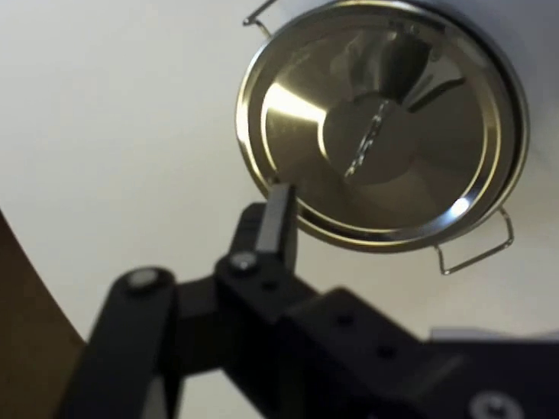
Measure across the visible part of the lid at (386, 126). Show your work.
True span ~ 10.2 cm
Endpoints: (278, 31), (486, 214)
Apparent span = sqrt((486 - 278)**2 + (214 - 31)**2) = 277 px
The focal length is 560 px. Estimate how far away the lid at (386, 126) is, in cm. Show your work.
Depth = focal length * true span / apparent span = 560 * 10.2 / 277 = 20.6 cm
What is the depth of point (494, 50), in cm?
19.0
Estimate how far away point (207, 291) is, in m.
0.112
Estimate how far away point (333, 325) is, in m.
0.090
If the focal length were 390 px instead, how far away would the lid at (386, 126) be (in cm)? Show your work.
Depth = focal length * true span / apparent span = 390 * 10.2 / 277 = 14.4 cm
